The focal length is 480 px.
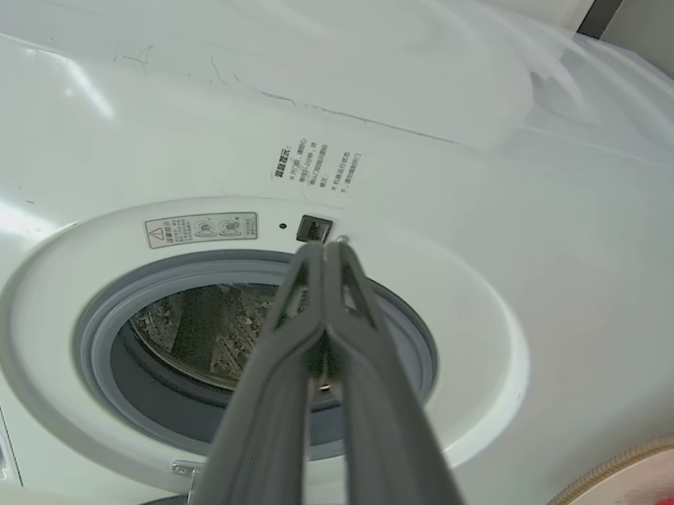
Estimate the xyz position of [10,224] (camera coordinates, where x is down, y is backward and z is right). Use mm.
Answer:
(-19, -313, -221)

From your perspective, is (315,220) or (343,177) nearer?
(343,177)

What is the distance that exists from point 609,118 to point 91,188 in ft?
1.414

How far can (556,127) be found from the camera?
36.3cm

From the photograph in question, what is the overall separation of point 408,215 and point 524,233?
0.271 ft

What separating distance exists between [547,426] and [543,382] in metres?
0.085

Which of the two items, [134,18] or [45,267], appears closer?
[134,18]

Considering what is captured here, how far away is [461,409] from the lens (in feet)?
1.692

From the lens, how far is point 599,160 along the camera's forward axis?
33.3 centimetres

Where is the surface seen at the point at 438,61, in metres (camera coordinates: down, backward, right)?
(-0.163, -0.402, 0.085)

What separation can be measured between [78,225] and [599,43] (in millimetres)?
816

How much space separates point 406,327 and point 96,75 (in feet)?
0.961

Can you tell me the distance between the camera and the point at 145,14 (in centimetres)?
28.9

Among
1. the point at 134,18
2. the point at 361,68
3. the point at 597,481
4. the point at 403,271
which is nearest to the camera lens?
the point at 134,18

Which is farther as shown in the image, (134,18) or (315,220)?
(315,220)

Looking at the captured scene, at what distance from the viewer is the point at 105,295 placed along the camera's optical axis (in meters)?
0.388

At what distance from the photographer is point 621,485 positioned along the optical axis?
480mm

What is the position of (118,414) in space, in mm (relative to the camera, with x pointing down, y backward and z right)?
(175, -518, -238)

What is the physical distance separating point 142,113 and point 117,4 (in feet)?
0.281

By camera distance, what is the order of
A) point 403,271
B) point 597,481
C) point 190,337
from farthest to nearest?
point 190,337 > point 597,481 > point 403,271

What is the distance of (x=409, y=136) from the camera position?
279mm

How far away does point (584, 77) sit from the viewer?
0.537m

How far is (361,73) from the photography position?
0.323 meters
